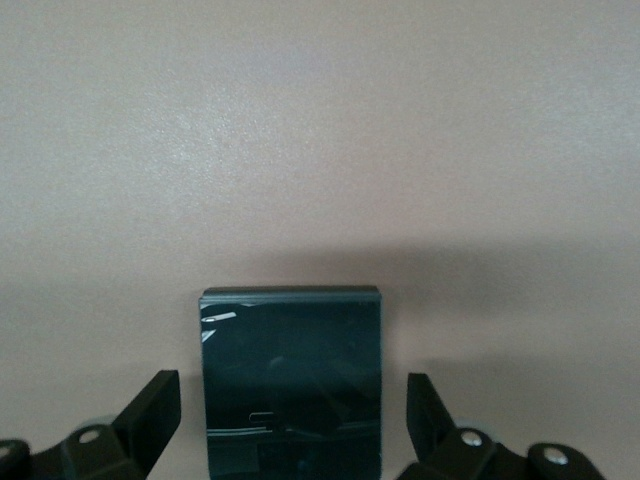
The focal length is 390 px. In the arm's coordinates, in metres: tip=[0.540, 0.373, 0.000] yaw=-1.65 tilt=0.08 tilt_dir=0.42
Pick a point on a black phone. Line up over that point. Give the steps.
Black phone: pixel (290, 335)
Going straight down, the gripper lands at: (296, 382)
Error right in the picture ~ -0.002 m
Error up in the picture ~ 0.023 m
Picture right, in the arm's axes = (cos(yaw), sin(yaw)) = (cos(-1.65), sin(-1.65)) = (-0.079, -0.997)
Picture up, in the arm's axes = (-sin(yaw), cos(yaw)) = (0.997, -0.079)
Move = error right * picture right + error up * picture up = -0.002 * (-0.079, -0.997) + 0.023 * (0.997, -0.079) = (0.023, 0.000) m
Goal = tip + move = (0.540, 0.373) + (0.023, 0.000) = (0.563, 0.373) m
Distance to move = sqrt(0.023**2 + 0.000**2) = 0.023 m
Lined up before moving (within 0.02 m)? 0.023 >= 0.02, so no
